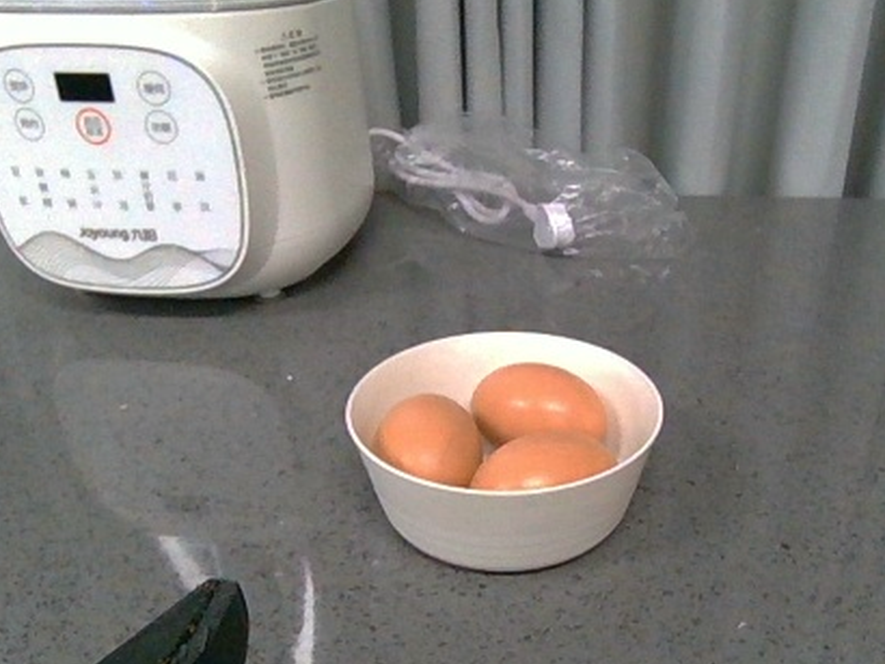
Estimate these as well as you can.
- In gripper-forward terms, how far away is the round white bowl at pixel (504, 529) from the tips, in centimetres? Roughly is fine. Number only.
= 15
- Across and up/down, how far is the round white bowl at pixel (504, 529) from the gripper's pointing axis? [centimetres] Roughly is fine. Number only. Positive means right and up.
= -1, -11
